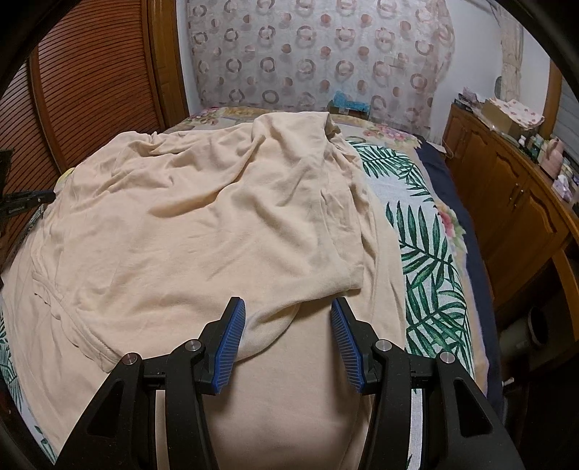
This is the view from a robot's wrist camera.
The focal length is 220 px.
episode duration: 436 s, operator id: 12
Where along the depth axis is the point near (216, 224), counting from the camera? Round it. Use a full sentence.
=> In camera coordinates, the point near (216, 224) has a depth of 16 cm.
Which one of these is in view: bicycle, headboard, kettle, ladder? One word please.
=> Headboard
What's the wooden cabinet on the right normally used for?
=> storing household items
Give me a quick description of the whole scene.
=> A beige piece of fabric lies partly folded over itself on a bed with a leaf-print cover. Black gripper fingers with blue tips reach in from the bottom edge. Behind the bed is a pale tufted headboard, with wooden furniture on both sides.
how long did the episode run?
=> 436 s
